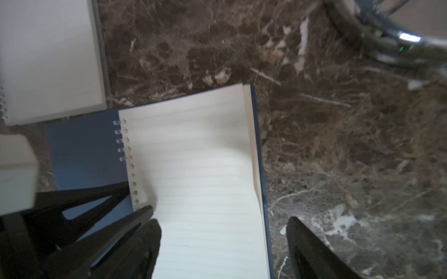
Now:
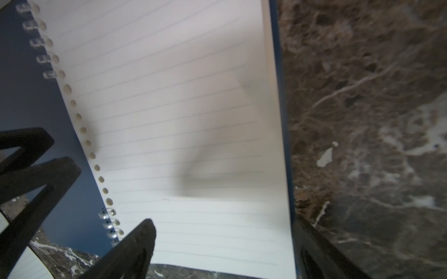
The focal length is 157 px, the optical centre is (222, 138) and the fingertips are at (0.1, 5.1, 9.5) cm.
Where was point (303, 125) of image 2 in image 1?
[272, 209]
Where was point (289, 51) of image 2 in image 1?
[265, 170]
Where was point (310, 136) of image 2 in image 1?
[276, 216]
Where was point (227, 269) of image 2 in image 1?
out of view
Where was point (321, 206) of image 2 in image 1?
[283, 259]
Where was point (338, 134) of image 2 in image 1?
[290, 217]
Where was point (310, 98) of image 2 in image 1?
[275, 195]
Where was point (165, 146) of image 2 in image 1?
[187, 210]
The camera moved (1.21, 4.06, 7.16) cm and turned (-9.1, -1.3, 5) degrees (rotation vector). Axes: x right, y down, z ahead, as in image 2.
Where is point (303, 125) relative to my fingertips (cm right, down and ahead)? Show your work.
In image 1: (272, 209)
Lens distortion: small, but non-square pixels can throw off triangulation
Depth: about 8.3 cm
Right of the camera = (x - centre x) * depth / focal length = (303 - 222) * 8.3 / 157 = 4.3 cm
Down from the camera = (y - centre y) * depth / focal length = (125 - 138) * 8.3 / 157 = -0.7 cm
From the fingertips = (right, down, depth) - fingertips = (4.3, -0.7, 8.3) - (0.1, 5.1, 9.5) = (4.2, -5.8, -1.2) cm
Between the fingers? no
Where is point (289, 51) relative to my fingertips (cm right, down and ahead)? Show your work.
In image 1: (265, 170)
Lens distortion: small, but non-square pixels can throw off triangulation
Depth: about 7.7 cm
Right of the camera: about 3.3 cm
Down from the camera: about -4.0 cm
From the fingertips = (right, down, depth) - fingertips = (3.3, -4.0, 7.7) - (0.1, 5.1, 9.5) = (3.2, -9.1, -1.8) cm
Between the fingers? no
